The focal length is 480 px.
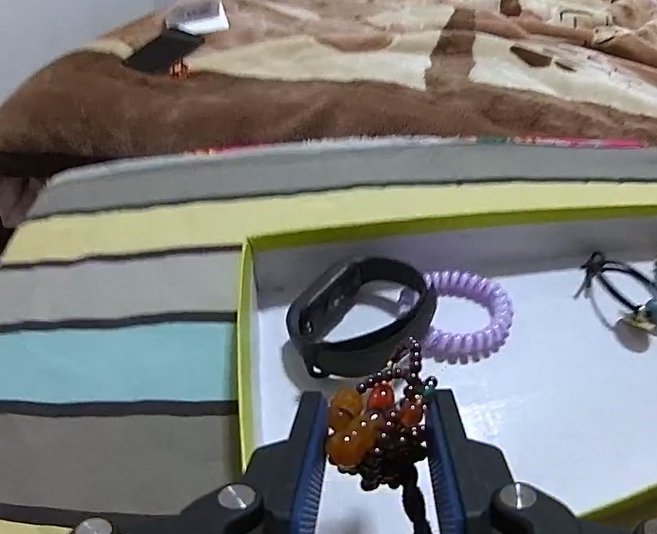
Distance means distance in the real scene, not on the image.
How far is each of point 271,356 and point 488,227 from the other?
125 mm

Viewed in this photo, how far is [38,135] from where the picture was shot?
568mm

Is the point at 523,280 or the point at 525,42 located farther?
the point at 525,42

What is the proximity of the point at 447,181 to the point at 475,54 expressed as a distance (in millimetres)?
558

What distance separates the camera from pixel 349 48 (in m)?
0.735

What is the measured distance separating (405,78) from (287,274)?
0.522m

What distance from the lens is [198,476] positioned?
6.42 inches

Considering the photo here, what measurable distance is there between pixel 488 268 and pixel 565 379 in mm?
75

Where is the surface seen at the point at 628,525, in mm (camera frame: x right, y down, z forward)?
(109, 96, 132)

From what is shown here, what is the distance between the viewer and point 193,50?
73.9cm

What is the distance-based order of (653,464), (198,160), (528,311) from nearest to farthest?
(653,464)
(528,311)
(198,160)

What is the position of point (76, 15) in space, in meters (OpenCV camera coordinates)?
(-0.888, -0.864, 1.321)

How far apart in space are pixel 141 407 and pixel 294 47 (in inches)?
27.05

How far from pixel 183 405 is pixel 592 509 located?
15.7 cm

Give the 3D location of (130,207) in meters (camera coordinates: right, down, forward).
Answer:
(-0.133, -0.040, 0.299)

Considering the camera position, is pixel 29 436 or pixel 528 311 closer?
pixel 29 436

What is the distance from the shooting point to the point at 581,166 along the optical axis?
329 mm

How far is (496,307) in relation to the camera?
8.40 inches

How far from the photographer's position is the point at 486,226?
0.764 ft

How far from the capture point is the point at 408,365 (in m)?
0.133

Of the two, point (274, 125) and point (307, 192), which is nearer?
point (307, 192)

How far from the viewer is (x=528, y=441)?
16.6cm

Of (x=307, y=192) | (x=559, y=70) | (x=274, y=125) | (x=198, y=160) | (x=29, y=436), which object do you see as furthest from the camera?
(x=559, y=70)
